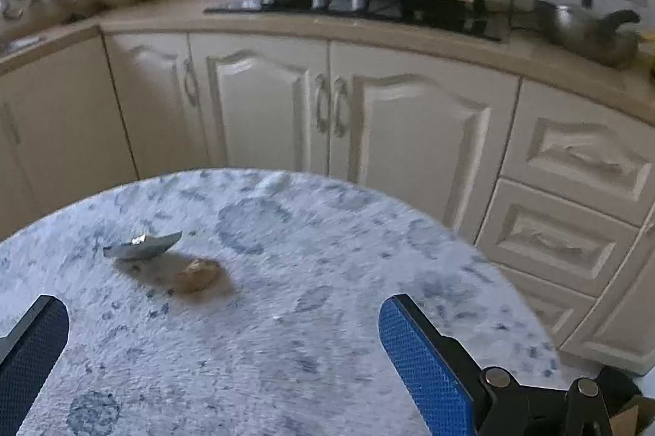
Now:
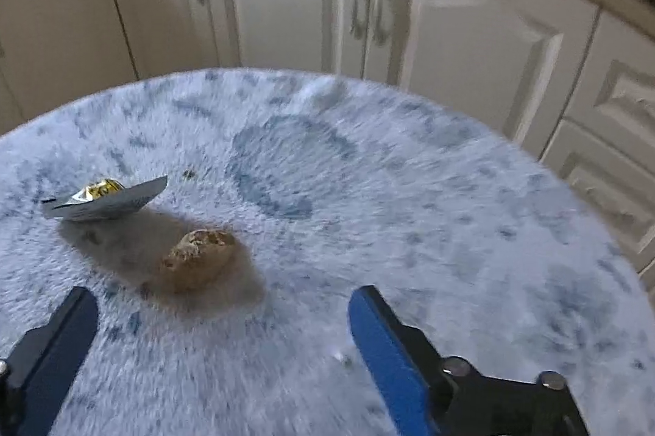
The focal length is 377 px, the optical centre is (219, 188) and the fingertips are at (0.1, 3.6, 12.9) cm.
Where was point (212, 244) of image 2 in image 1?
[207, 265]
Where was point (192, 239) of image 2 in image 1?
[196, 263]
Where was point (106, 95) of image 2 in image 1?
[134, 186]
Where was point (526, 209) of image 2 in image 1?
[404, 240]
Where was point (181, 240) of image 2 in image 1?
[190, 264]
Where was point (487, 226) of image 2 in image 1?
[372, 251]
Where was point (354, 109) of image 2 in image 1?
[294, 192]
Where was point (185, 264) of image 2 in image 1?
[193, 275]
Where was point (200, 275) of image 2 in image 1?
[202, 281]
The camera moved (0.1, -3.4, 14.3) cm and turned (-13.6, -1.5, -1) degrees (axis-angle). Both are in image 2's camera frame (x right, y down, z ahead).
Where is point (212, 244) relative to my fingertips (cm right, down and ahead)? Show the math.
Match in image 1: (207, 265)
Lens distortion: small
With the camera's turn undone = (207, 265) rotated by (13.6, 1.5, 1) degrees = (217, 174)
Shift in y = 174 - 244 = -70 px
Pixels from centre = 174 - 188 = -14 px
Depth = (focal length × move down - pixels from centre × move ahead) / shift = (377 × (-3.4) - (-14) × 14.3) / (-70) = (-1281.8 - (-200.2)) / (-70) = -1081.6 / (-70) = 15.5 cm
Right of the camera = (x - centre x) × depth / focal length = (212 - 219) × 15.5 / 377 = -0.3 cm
Down from the camera = (y - centre y) × depth / focal length = (244 - 188) × 15.5 / 377 = 2.3 cm
From the fingertips = (right, down, depth) - fingertips = (-0.3, 2.3, 15.5) - (0.1, 3.6, 12.9) = (-0.4, -1.3, 2.6) cm
Would closing now pinch that exact spot? no
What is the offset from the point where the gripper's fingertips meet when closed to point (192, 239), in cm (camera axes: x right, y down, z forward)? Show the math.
Match in image 1: (196, 263)
Lens distortion: small
With the camera's turn undone = (196, 263) rotated by (13.6, 1.5, 1) degrees = (206, 172)
Shift in y = 172 - 239 = -67 px
Pixels from centre = 172 - 188 = -16 px
Depth = (focal length × move down - pixels from centre × move ahead) / shift = (377 × (-3.4) - (-16) × 14.3) / (-67) = (-1281.8 - (-228.8)) / (-67) = -1053 / (-67) = 15.7 cm
Right of the camera = (x - centre x) × depth / focal length = (192 - 219) × 15.7 / 377 = -1.1 cm
Down from the camera = (y - centre y) × depth / focal length = (239 - 188) × 15.7 / 377 = 2.1 cm
From the fingertips = (right, down, depth) - fingertips = (-1.1, 2.1, 15.7) - (0.1, 3.6, 12.9) = (-1.2, -1.5, 2.8) cm
Would closing now pinch that exact spot? no
